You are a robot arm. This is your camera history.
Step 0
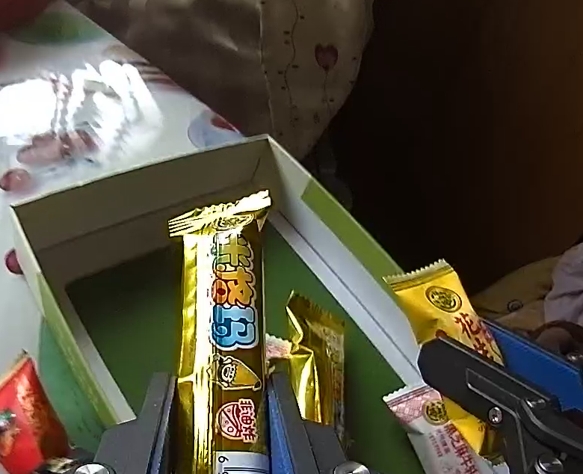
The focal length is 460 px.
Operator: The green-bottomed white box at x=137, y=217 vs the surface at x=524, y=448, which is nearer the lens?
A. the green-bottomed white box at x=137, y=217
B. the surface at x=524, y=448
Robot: B.
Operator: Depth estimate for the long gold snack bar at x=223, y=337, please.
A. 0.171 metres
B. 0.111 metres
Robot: B.
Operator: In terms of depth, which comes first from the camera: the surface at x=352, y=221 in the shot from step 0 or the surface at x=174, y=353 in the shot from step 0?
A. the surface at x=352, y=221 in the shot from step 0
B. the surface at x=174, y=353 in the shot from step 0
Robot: B.
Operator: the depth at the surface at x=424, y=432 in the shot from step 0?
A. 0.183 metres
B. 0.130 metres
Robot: A.
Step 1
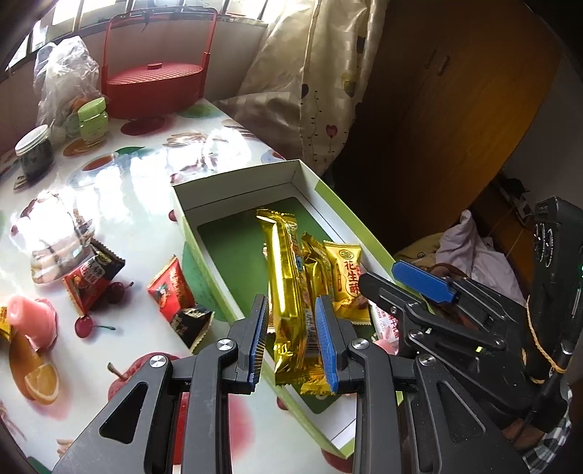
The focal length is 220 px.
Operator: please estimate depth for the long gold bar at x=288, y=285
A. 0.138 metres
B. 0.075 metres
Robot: A.
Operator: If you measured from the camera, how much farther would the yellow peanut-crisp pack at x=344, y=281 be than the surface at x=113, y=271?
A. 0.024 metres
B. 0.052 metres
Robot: B.
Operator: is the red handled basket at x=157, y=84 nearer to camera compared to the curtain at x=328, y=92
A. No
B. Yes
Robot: B.
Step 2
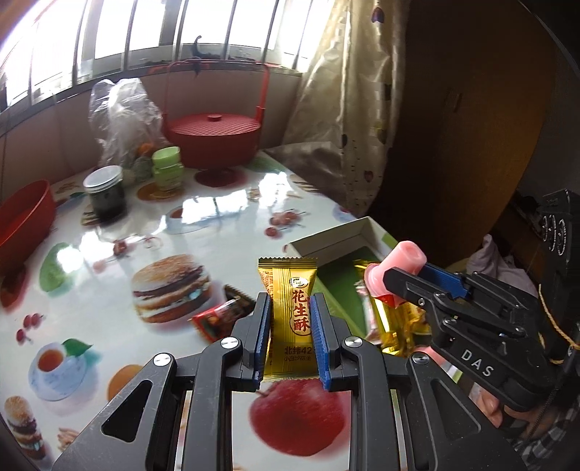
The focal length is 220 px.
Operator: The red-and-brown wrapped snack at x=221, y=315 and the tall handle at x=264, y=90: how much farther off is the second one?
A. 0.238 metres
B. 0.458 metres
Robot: A.
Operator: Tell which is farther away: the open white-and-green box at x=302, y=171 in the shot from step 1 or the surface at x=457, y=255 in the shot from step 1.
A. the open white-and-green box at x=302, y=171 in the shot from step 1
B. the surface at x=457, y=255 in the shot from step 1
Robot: B.
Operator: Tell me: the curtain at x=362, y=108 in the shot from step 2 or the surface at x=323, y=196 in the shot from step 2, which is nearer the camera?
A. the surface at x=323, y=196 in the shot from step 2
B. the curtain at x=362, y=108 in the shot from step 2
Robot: A.
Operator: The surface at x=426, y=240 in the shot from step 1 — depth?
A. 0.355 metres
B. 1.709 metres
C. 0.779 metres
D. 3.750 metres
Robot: C.
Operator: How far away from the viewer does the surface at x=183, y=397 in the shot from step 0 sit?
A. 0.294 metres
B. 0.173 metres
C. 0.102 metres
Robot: C.
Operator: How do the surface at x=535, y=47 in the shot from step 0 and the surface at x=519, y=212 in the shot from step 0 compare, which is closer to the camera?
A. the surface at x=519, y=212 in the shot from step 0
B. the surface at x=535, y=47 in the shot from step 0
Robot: B.
